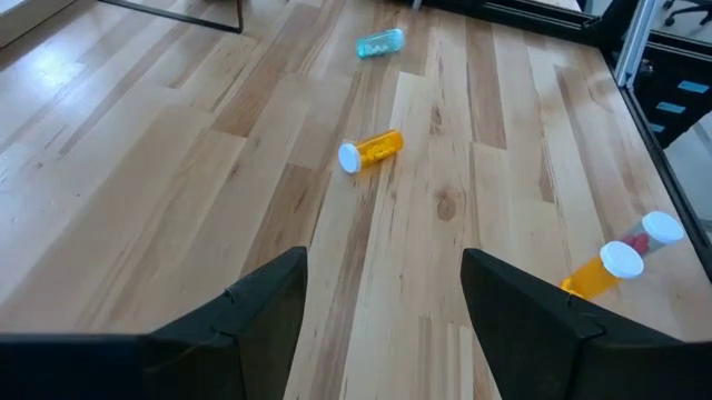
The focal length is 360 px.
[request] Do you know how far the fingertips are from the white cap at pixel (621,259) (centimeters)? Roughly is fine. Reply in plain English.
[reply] Straight-line range from the fingertips to the white cap at pixel (621,259): 22 cm.
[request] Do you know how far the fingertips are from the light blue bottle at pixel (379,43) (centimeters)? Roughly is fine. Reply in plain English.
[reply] Straight-line range from the fingertips to the light blue bottle at pixel (379,43): 42 cm.
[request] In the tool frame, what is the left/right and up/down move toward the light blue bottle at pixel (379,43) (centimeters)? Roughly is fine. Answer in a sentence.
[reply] The alignment correction needed for the light blue bottle at pixel (379,43) in gripper coordinates is 2 cm to the right and 9 cm up.
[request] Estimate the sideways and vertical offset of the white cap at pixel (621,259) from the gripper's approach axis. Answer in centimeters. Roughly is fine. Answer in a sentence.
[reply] The sideways and vertical offset from the gripper's axis to the white cap at pixel (621,259) is 17 cm to the right and 7 cm down.
